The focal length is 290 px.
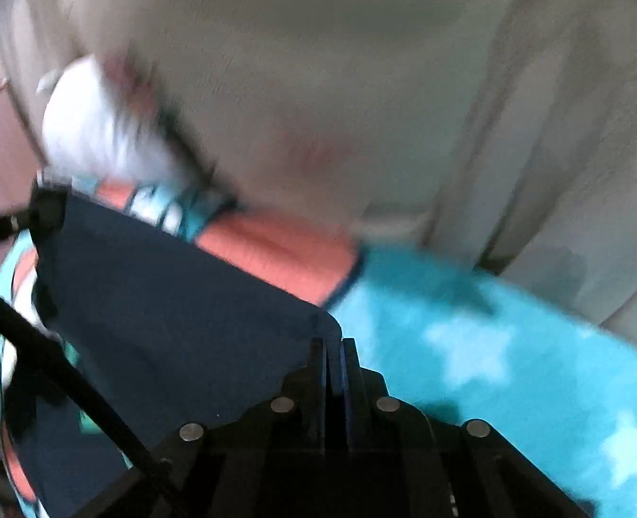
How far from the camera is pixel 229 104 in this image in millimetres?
134

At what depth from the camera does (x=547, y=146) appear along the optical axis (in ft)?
0.380

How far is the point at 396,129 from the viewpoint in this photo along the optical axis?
12.8cm

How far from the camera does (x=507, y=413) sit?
0.391 feet

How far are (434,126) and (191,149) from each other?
0.562ft

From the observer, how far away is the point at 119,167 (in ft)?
0.982

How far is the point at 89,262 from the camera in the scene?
0.521 feet

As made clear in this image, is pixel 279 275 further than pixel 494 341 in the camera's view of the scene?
Yes

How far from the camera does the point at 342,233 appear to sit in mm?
220

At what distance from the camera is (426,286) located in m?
0.181

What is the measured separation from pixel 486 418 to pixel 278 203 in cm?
20.2

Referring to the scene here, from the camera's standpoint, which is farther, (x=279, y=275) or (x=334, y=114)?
(x=279, y=275)

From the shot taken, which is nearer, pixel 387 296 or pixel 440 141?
pixel 440 141

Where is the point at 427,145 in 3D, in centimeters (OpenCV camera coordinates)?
(5.7, -6.0, 13.7)

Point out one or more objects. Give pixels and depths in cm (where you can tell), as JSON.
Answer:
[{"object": "blanket", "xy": [500, 371], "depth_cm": 13.6}, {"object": "pants", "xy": [167, 323]}]

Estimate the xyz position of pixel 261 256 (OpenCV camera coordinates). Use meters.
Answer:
(-0.041, -0.002, 0.211)

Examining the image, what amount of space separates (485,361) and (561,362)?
60 millimetres

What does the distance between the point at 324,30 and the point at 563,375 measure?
22.5cm
